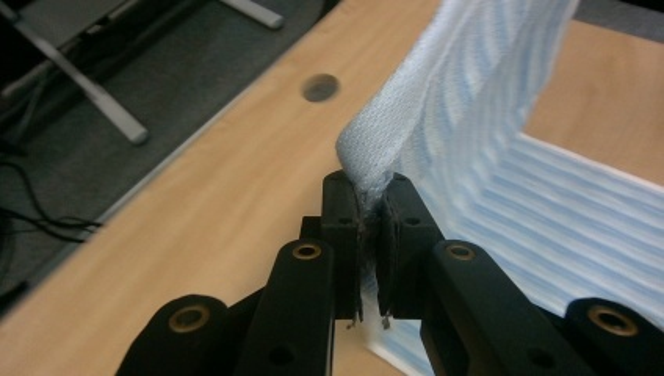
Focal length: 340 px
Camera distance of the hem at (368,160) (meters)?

Somewhere near 0.104 meters.

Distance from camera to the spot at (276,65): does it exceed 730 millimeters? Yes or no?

No

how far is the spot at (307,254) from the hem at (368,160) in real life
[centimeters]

The distance is about 4.1 centimeters.

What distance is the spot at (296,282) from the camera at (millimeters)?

Its depth is about 64 millimeters.

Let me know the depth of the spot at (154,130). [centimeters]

I'd say 140.0 centimeters.

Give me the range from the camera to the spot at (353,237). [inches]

3.2 inches, roughly.

